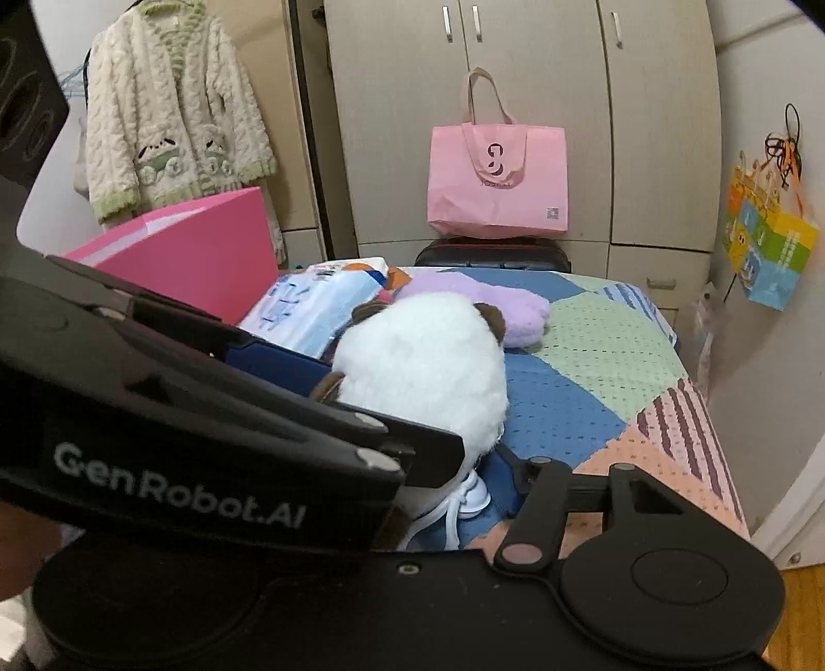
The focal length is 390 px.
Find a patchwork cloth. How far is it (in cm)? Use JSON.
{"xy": [603, 371], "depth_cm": 21.4}
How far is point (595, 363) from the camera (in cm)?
22.3
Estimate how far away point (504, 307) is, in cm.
23.3
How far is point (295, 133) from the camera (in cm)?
101.9
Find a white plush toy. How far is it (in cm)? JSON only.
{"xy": [425, 357], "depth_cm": 12.9}
